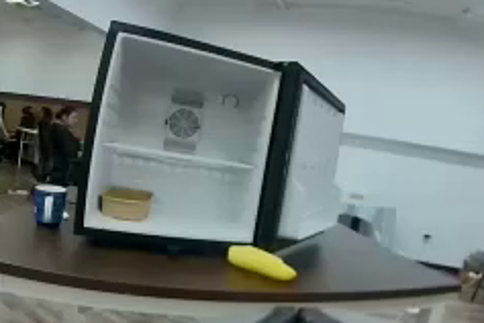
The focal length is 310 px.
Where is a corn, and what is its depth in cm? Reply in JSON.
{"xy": [264, 262], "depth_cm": 65.5}
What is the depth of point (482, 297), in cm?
256.2
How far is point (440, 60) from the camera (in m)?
3.56
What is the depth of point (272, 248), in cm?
73.5
